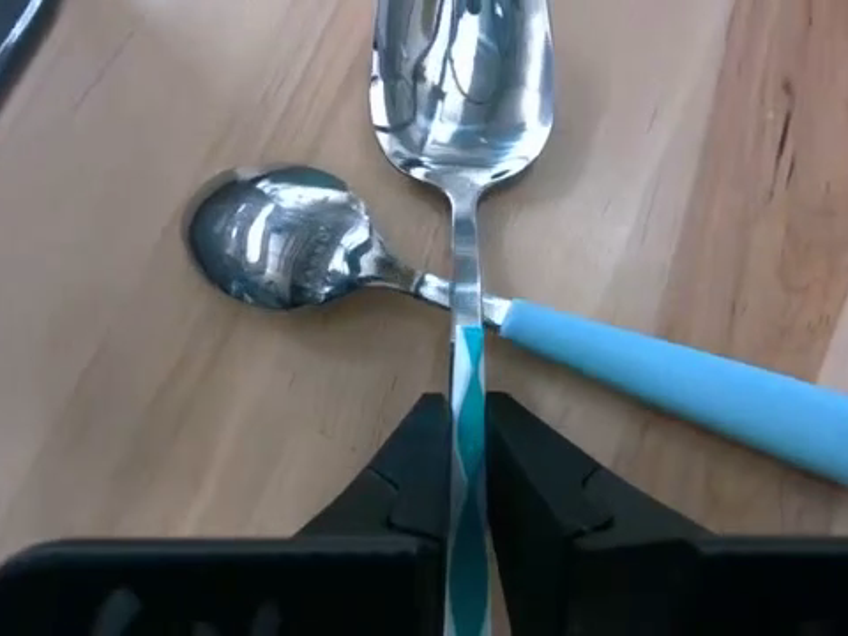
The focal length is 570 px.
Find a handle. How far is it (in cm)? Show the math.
Location: (840, 435)
Endpoints: (729, 436), (755, 368)
Size in the image = √((755 − 729)² + (436 − 368)²) = 73 px
Physical size ≈ 1.3 cm
Depth = focal length × physical size / size in the image = 570 × 1.3 / 73 = 10.2 cm
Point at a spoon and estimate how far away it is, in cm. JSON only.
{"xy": [285, 244], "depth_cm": 10.5}
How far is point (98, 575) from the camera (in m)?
0.034
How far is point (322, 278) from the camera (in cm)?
10.4
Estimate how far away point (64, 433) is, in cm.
10.8
